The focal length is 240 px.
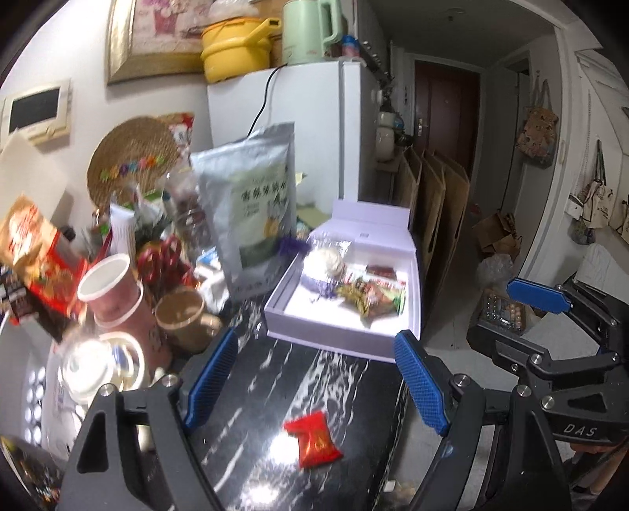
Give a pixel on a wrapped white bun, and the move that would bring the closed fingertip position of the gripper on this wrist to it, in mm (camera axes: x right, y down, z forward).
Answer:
(326, 262), offset (23, -41, 307)

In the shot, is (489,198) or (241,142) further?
(489,198)

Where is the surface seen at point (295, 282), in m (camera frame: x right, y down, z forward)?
(-0.034, 0.031, 0.442)

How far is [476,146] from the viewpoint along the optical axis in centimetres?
238.2

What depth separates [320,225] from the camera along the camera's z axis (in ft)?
1.985

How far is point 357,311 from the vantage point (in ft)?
1.308

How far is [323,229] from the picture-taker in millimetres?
539

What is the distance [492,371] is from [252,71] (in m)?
1.082

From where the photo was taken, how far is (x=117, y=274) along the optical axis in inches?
9.70

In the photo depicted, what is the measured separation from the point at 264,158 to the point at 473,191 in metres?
3.411

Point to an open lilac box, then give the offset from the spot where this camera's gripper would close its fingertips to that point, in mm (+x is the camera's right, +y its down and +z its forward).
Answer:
(337, 334), offset (34, 58, 187)

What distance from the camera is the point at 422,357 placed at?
3.33 inches

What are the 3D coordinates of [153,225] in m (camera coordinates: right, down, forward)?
(-0.274, -0.070, 0.345)

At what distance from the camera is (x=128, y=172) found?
1.294ft

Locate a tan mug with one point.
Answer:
[184,314]

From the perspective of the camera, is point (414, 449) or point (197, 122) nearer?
point (414, 449)

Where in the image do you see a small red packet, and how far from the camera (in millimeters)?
(313,439), 212 millimeters

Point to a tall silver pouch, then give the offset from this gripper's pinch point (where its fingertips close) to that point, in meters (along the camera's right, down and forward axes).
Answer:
[251,212], offset (-0.096, -0.118, 0.232)

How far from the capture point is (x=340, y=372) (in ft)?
1.024

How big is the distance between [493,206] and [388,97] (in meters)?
1.763

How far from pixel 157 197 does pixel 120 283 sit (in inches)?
13.92

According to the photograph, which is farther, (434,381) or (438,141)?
(438,141)
